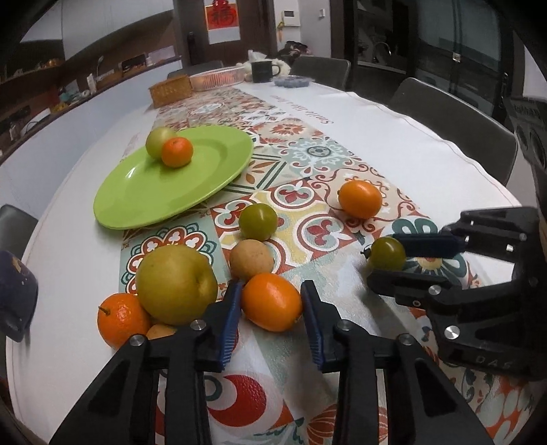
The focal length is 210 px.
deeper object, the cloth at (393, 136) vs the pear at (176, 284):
cloth
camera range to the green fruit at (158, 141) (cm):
23.4
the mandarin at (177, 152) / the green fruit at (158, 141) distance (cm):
4.7
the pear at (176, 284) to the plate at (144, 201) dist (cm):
15.9
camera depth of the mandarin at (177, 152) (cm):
22.4
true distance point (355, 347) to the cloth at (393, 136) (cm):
36.5
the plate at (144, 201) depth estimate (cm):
20.7
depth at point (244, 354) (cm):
10.9
